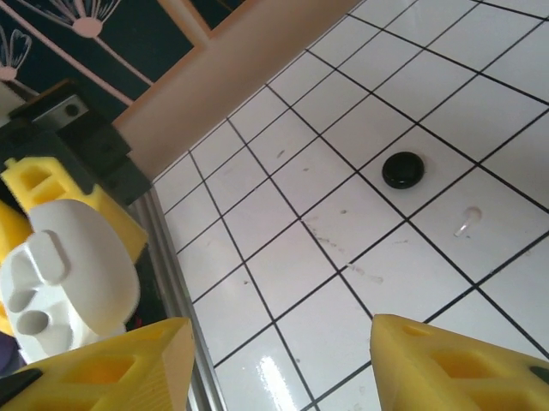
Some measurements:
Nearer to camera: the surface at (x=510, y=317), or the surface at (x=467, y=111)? The surface at (x=510, y=317)
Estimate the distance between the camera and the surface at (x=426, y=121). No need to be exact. 441 millimetres
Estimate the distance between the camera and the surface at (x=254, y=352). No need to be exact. 407 millimetres
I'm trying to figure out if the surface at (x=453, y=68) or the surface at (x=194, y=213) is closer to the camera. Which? The surface at (x=453, y=68)
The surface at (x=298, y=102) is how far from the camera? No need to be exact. 584 millimetres
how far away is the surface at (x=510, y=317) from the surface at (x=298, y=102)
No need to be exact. 434 millimetres
